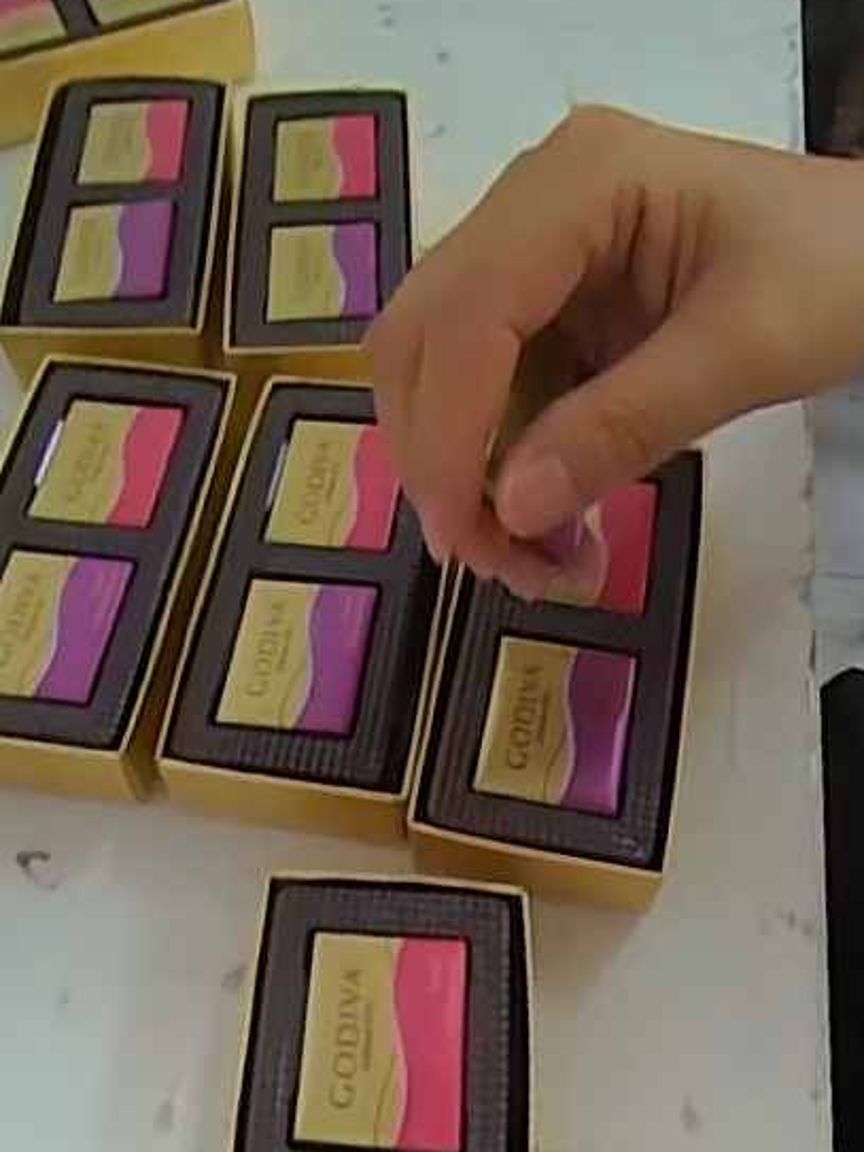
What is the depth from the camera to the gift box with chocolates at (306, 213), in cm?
37.3
